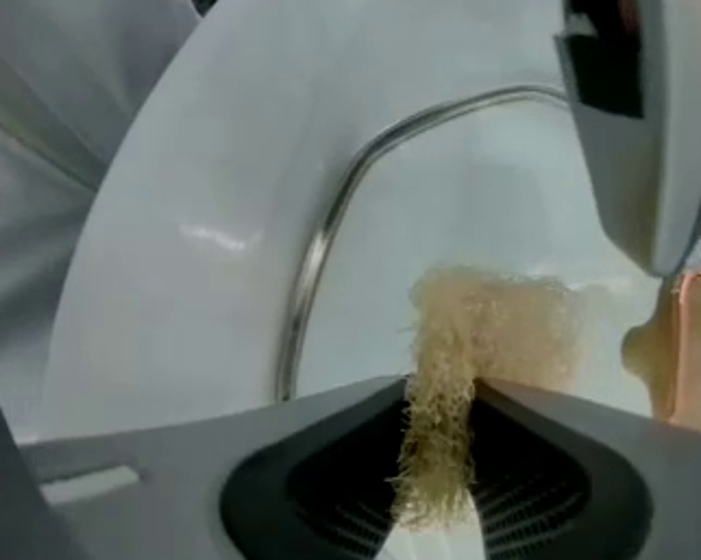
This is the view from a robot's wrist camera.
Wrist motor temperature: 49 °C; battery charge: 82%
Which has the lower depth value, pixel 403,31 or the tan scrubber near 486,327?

The tan scrubber near 486,327.

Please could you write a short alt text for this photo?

Gripper holding a tan fibrous scrubber over white surface

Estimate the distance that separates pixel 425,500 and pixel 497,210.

0.162 meters.

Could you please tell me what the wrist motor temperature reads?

The wrist motor temperature reads 49 °C.

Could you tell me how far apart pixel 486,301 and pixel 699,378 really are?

0.094 meters.

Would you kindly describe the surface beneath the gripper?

It is a smooth, glossy white surface with a curved, shiny metallic line on it.

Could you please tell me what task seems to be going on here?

The gripper seems to be using a held tan, fibrous item to wipe or scrub a white surface.

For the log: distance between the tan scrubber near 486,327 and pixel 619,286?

0.152 meters.

